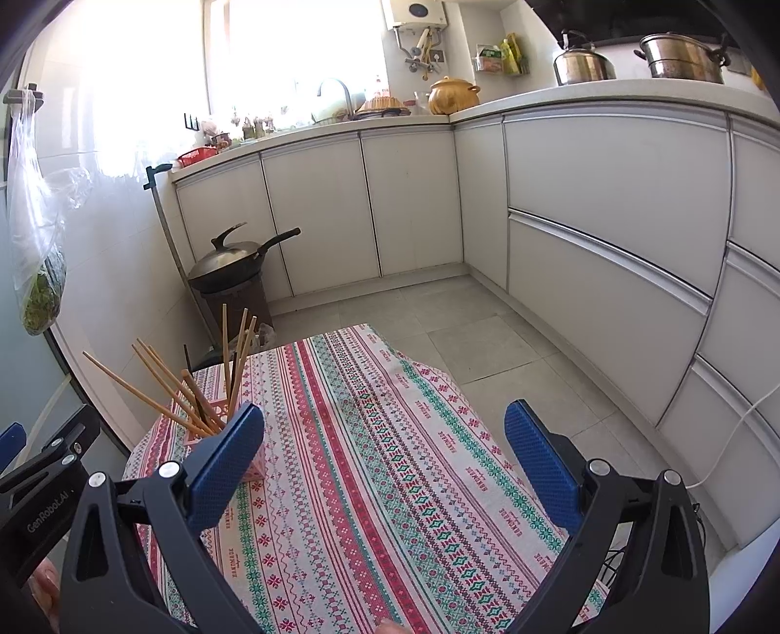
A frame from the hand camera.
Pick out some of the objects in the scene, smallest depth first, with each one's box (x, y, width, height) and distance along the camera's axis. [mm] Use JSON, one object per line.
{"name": "patterned tablecloth", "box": [125, 325, 441, 309], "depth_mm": 316}
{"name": "black wok with lid", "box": [188, 222, 113, 72], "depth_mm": 868}
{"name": "yellow cooking pot", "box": [429, 76, 51, 39], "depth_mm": 939}
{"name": "red plastic basket", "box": [178, 147, 39, 20], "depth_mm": 958}
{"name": "clear plastic bag", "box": [228, 323, 48, 32], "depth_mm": 995}

